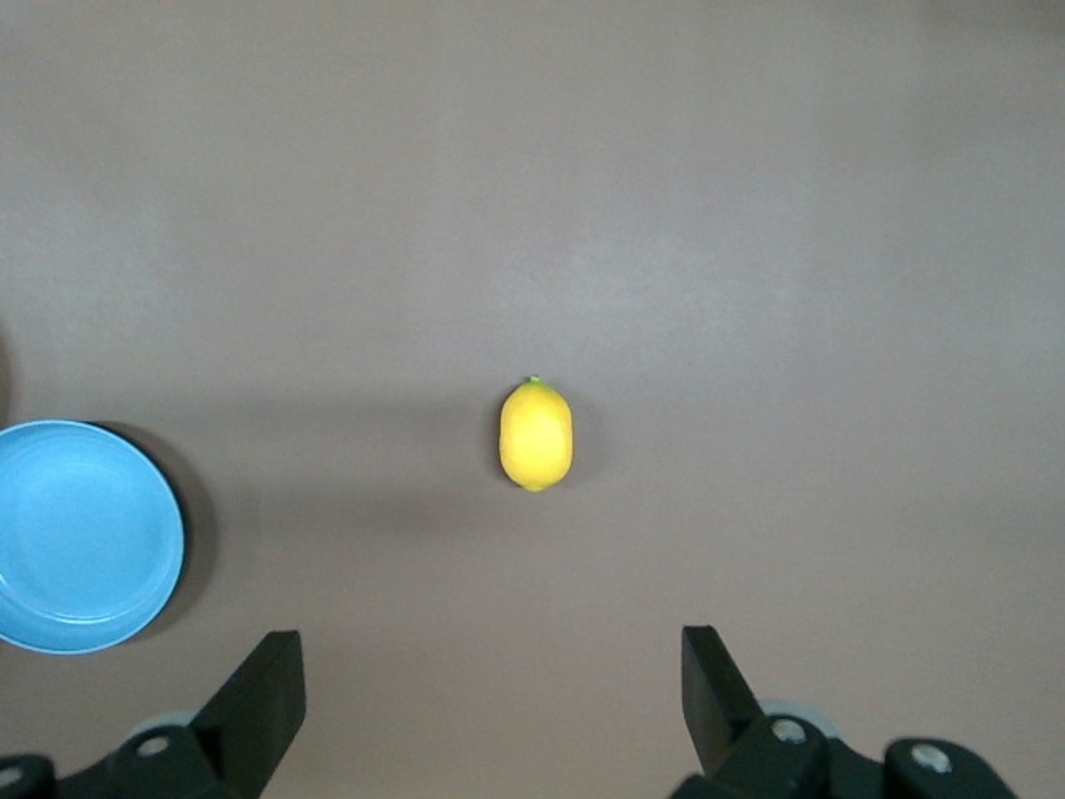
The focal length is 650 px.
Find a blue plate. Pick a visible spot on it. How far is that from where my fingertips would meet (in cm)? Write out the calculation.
Where the fingertips would meet: pixel (494, 636), depth ≈ 16.4 cm
Blue plate: pixel (90, 516), depth ≈ 54.1 cm
Ahead = object depth - fingertip depth = 54.1 - 16.4 = 37.7 cm
Right of the fingertips ≈ -36.8 cm
Down from the fingertips ≈ 3.8 cm
Total distance = sqrt(ahead^2 + right^2 + down^2) = sqrt(37.7^2 + (-36.8)^2 + 3.8^2) = 52.8 cm
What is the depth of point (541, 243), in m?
0.541
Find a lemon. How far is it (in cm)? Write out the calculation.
Pixel: (534, 420)
Edge pixels: (535, 377), (535, 490)
Span in pixels = 490 - 377 = 113 px
Actual span ≈ 9.1 cm
Distance from the camera = focal length * actual span / span in pixels = 650 * 9.1 / 113 = 52.3 cm
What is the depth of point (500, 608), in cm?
56.8
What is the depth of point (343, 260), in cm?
53.8
